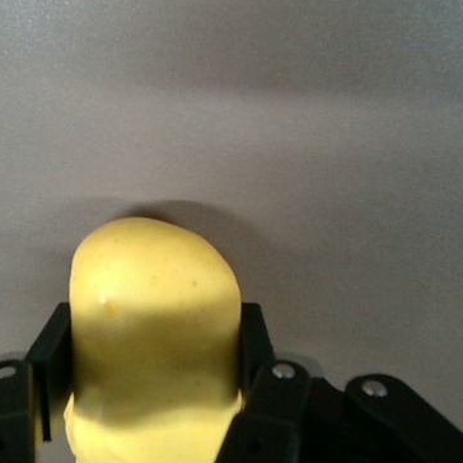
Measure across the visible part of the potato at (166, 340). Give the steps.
Physical size ≈ 4.7 cm
Opposite edges: (71, 340), (238, 340)
Size in the image = 238 - 71 = 167 px
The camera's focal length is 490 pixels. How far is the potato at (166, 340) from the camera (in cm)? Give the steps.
Depth = focal length × physical size / size in the image = 490 × 4.7 / 167 = 13.8 cm
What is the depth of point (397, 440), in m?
0.092
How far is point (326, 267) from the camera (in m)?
0.157
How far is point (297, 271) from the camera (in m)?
0.158
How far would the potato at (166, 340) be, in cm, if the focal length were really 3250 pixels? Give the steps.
Depth = focal length × physical size / size in the image = 3250 × 4.7 / 167 = 91.5 cm
